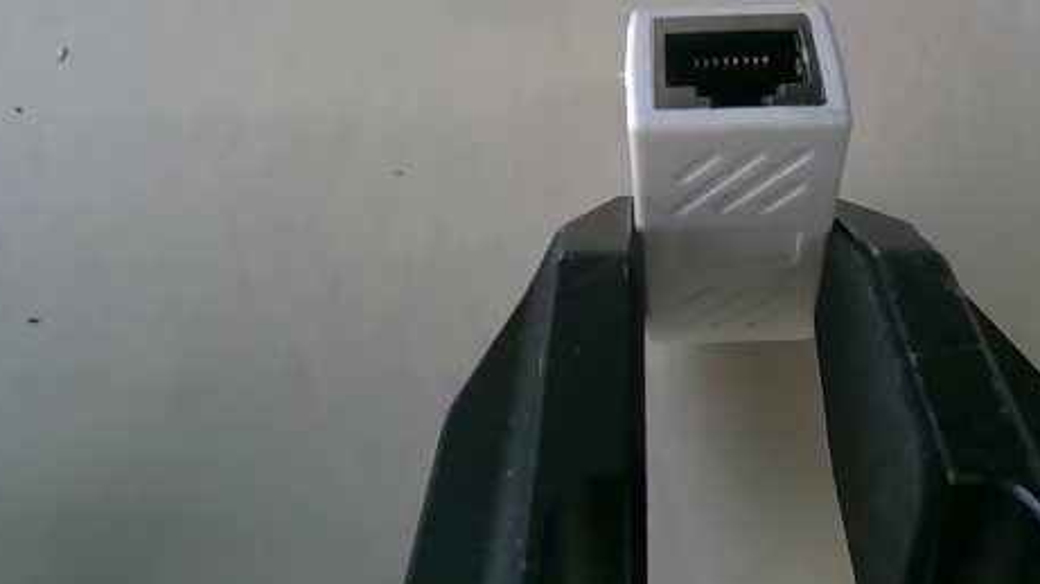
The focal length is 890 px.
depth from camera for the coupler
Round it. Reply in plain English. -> It's roughly 3 in from the lens.
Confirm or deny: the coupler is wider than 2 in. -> no
